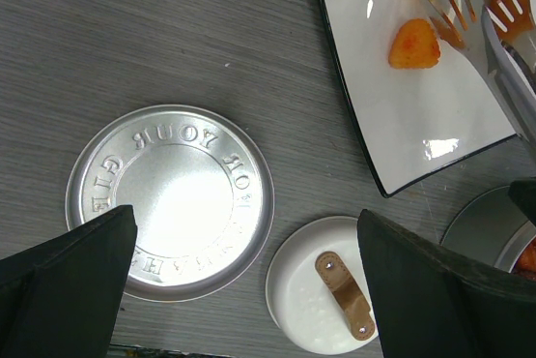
- The gripper needs to line up with the brown strap located at (344, 288); what side-to-side move does that take (cm)? No need to be exact.
- 7 cm right
- how far r the fingers from the steel disc lid located at (191, 174)
Answer in cm. No need to be exact.
- 12 cm
- How far do I need to slide sideways to line up with the white plate located at (303, 308) (cm)? No need to be exact.
- 4 cm right
